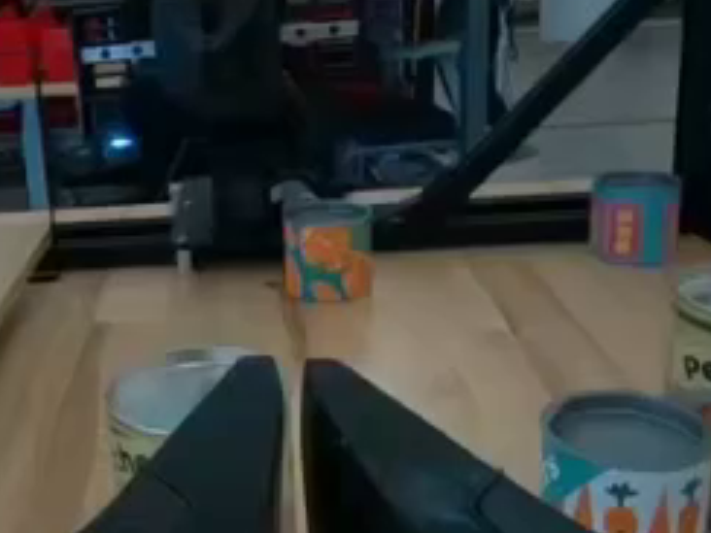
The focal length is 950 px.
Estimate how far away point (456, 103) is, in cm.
268.2
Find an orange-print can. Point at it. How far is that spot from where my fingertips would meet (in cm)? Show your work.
Where the fingertips would meet: pixel (306, 413), depth ≈ 11.0 cm
Orange-print can: pixel (324, 225), depth ≈ 66.3 cm
Forward = object depth − fingertip depth = 66.3 − 11.0 = 55.3 cm
Right of the fingertips ≈ 6.4 cm
Down from the fingertips ≈ -3.5 cm
Straight-line distance = √(forward² + right² + down²) = √(55.3² + 6.4² + (-3.5)²) = 55.8 cm
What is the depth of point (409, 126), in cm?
279.6
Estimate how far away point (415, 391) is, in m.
0.538
